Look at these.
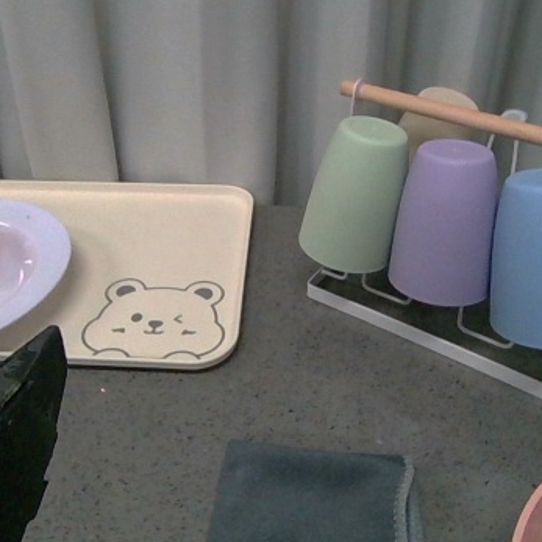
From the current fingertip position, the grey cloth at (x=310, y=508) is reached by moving 2 cm to the right, 27 cm down and 15 cm forward.
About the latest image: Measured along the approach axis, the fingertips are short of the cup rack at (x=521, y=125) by 34 cm.
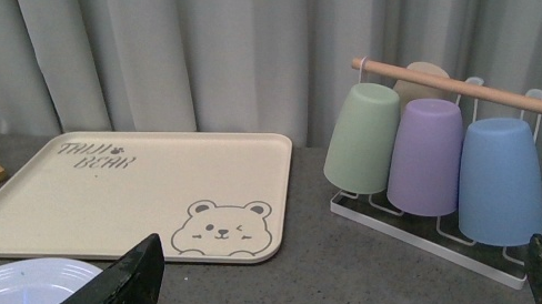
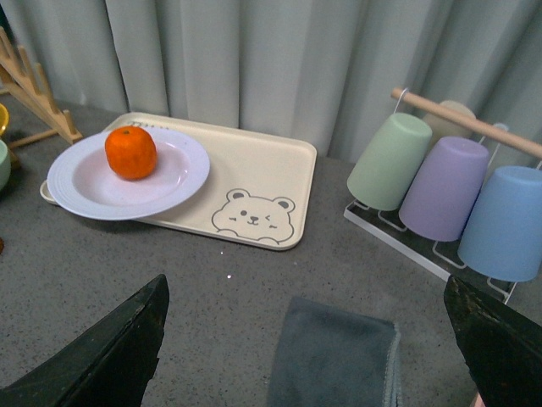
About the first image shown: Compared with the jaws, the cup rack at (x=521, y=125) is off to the right.
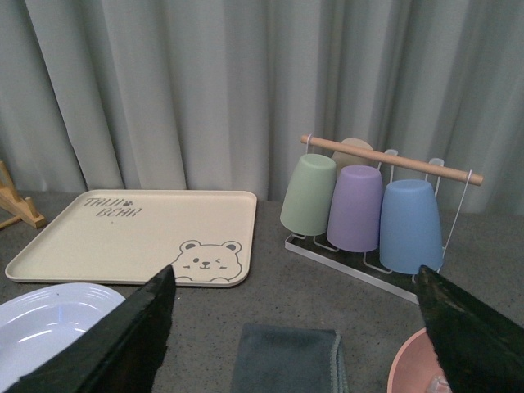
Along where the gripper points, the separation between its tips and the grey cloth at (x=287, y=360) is 15 cm.
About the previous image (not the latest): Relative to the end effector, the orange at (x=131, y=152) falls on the left.
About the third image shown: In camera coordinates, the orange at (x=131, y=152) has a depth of 48 cm.
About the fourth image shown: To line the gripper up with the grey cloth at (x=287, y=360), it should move 2 cm to the right and 27 cm down.
